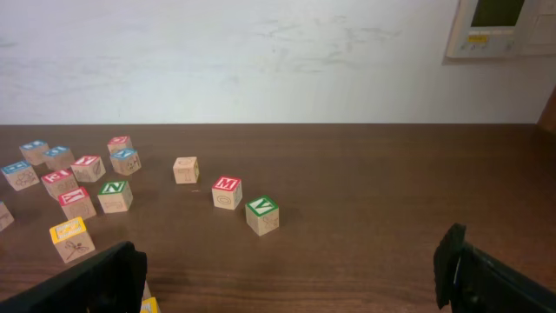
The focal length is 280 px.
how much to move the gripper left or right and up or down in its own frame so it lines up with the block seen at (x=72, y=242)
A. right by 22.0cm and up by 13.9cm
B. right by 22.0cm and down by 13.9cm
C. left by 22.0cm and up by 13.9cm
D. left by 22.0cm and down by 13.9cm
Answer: D
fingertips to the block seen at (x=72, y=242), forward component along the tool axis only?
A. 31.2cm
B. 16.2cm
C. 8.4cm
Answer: B
